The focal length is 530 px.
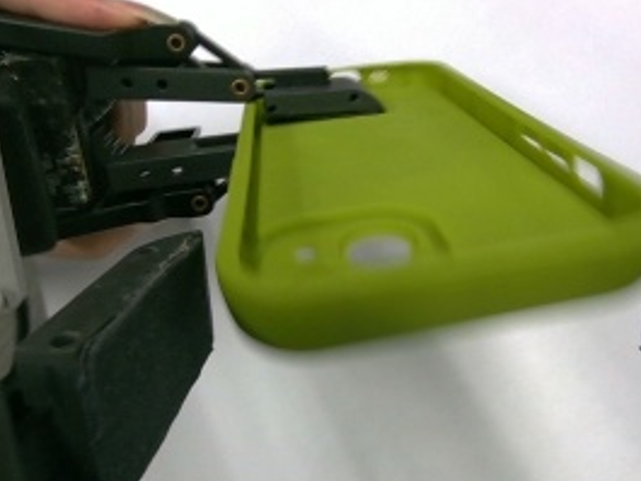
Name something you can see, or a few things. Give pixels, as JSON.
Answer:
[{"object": "case", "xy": [441, 211]}]

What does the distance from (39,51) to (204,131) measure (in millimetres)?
163

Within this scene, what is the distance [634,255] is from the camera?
0.274 ft

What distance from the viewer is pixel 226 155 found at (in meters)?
0.183

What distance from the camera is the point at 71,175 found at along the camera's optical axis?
17.1 centimetres

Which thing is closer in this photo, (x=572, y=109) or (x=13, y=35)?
(x=13, y=35)

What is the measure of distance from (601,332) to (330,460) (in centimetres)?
12.9

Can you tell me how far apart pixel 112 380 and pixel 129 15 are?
0.422ft

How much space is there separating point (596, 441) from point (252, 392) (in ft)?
0.484

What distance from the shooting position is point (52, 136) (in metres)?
0.165

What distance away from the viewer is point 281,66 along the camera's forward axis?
32.9 cm

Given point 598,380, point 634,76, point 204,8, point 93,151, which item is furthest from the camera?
point 204,8

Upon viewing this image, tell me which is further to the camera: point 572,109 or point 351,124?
point 572,109

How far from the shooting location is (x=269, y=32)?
346 millimetres

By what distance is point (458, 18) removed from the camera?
1.031 ft

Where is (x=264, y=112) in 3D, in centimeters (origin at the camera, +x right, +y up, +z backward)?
(-1.8, 4.3, -17.8)

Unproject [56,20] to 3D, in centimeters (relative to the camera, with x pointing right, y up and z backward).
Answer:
(-7.6, 6.4, -15.9)

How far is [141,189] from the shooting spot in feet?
0.597
